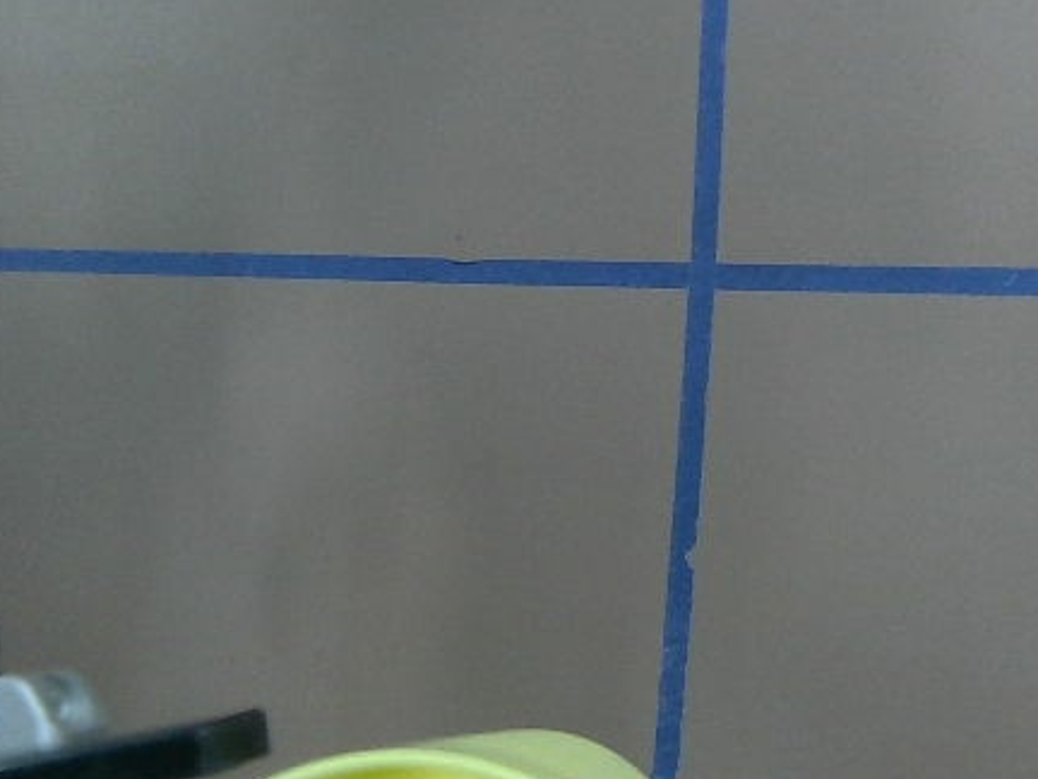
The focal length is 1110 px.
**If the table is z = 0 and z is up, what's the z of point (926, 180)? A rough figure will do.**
0 cm

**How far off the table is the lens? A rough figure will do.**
40 cm

